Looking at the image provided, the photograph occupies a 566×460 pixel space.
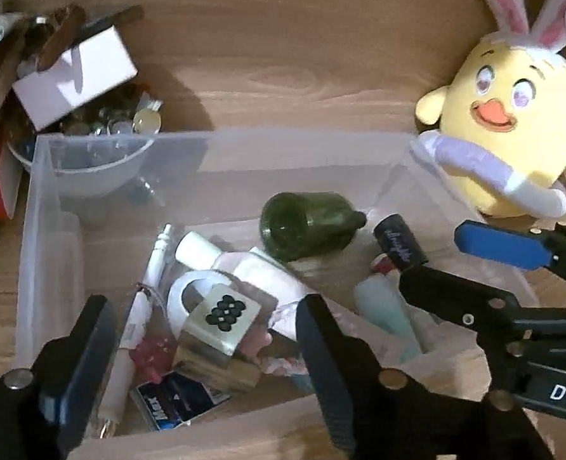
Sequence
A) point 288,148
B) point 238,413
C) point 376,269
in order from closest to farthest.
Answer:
point 238,413 < point 288,148 < point 376,269

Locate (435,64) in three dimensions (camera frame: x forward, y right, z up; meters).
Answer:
(0.373, 0.173, 0.172)

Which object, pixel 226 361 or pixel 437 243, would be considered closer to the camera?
pixel 226 361

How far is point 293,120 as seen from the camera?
36.5 cm

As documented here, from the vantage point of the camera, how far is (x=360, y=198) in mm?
312

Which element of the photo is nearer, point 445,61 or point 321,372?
point 321,372

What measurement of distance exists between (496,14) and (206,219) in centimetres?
35.8

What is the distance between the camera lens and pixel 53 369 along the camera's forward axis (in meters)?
0.07

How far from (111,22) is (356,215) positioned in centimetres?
19.9

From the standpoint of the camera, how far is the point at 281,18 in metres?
0.28

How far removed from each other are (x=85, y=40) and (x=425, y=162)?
0.790 ft

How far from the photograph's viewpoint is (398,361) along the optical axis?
20.5cm

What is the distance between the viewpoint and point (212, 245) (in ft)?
0.74

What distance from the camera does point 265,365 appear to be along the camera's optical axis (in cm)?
17.6

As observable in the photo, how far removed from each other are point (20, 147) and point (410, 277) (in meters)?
0.23

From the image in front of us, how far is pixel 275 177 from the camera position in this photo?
260 millimetres

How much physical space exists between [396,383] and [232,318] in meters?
0.10

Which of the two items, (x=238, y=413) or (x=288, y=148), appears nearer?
(x=238, y=413)

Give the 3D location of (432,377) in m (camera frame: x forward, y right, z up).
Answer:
(0.232, 0.102, -0.096)

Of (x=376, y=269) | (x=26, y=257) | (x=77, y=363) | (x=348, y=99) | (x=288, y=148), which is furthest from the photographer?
(x=348, y=99)

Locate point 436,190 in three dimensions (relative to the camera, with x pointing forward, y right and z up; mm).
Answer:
(264, 111, 27)

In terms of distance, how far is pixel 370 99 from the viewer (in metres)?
0.38

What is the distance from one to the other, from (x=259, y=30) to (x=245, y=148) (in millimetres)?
124
